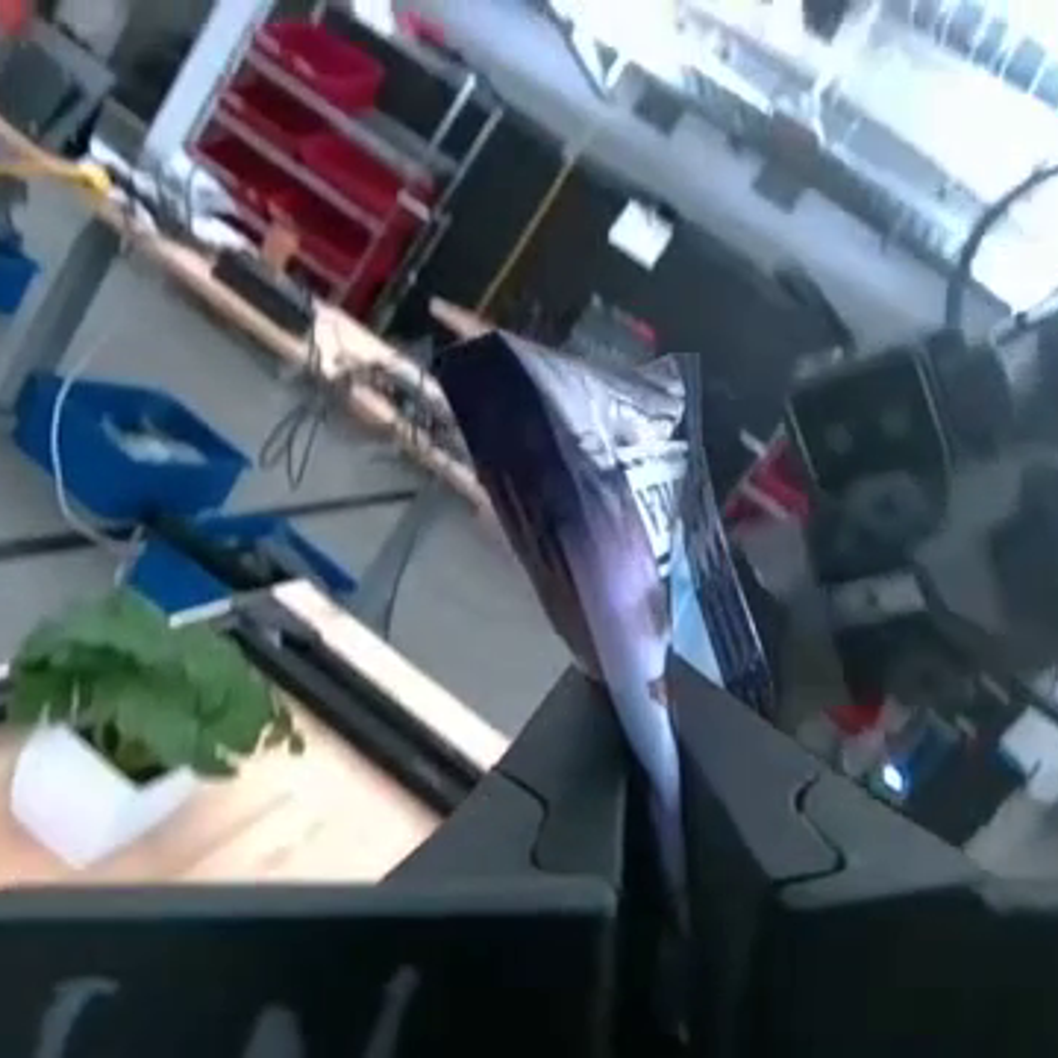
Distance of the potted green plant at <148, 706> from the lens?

43.9 centimeters.

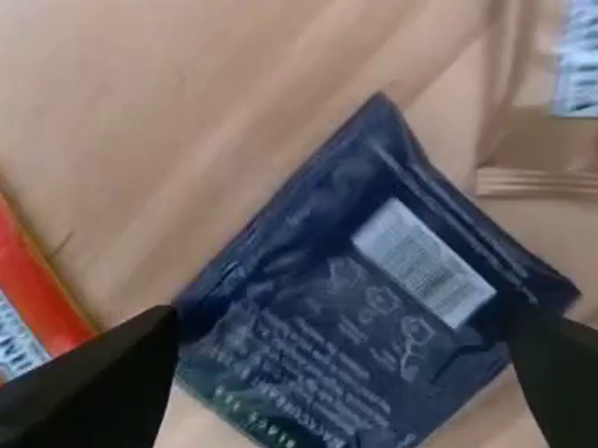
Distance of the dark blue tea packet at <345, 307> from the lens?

10.5 centimeters.

